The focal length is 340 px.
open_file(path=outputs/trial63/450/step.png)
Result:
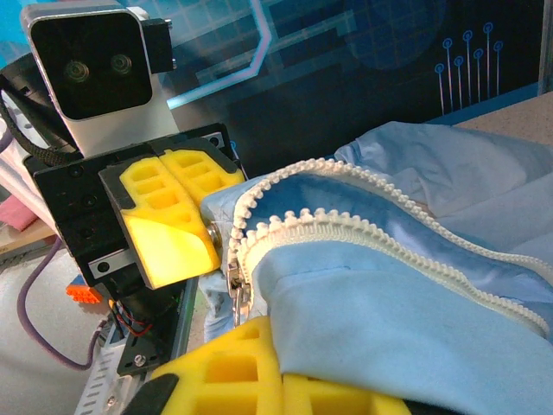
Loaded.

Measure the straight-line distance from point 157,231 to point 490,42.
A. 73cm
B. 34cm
A. 73cm
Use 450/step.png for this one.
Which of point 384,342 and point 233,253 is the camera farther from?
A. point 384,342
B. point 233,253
B. point 233,253
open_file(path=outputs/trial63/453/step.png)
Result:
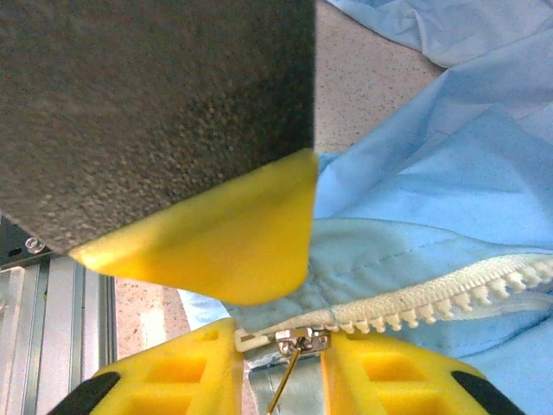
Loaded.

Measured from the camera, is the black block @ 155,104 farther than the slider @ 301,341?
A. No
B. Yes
A. No
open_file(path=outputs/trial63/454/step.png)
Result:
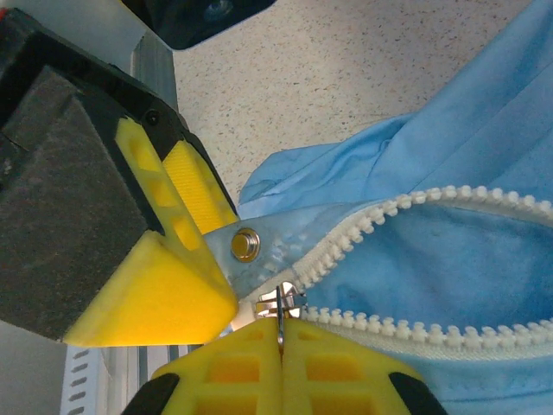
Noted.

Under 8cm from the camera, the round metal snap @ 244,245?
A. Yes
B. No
B. No
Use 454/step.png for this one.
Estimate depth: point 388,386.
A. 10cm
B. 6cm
B. 6cm
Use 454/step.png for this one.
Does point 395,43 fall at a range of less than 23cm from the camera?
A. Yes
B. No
B. No
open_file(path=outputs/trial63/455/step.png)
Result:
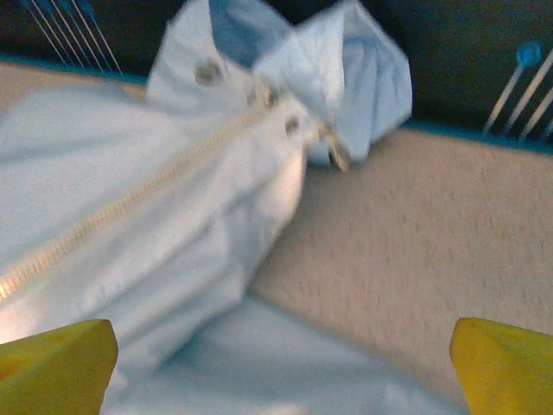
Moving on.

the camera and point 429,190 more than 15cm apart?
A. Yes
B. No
A. Yes
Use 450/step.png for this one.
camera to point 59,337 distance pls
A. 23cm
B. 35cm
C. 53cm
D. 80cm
C. 53cm
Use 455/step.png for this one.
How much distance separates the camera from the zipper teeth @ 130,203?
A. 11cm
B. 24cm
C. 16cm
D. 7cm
B. 24cm
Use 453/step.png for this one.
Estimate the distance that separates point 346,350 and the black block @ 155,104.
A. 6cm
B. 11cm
A. 6cm
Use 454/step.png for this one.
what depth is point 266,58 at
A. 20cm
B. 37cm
B. 37cm
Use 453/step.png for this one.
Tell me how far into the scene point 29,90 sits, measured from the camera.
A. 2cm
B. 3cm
B. 3cm
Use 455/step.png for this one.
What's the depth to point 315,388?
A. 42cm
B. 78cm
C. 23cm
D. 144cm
C. 23cm
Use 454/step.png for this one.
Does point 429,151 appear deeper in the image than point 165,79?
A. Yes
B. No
B. No
